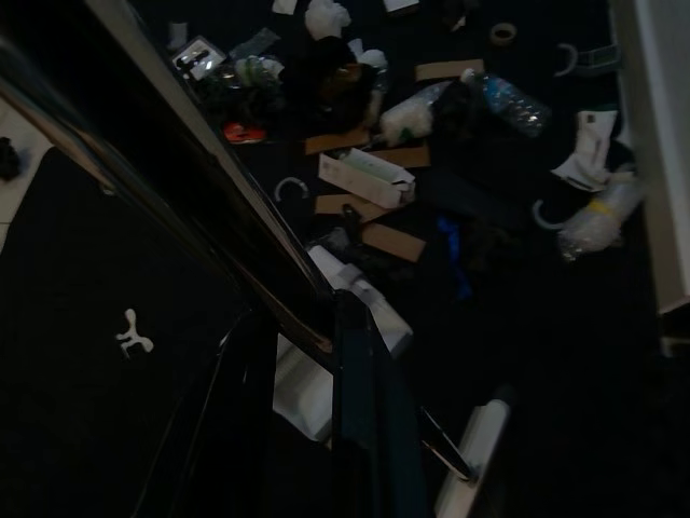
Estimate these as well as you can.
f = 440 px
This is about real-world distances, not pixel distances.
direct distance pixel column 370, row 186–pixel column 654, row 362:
50 centimetres
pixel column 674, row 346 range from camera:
61 centimetres
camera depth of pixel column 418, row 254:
73 centimetres
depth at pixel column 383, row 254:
75 centimetres
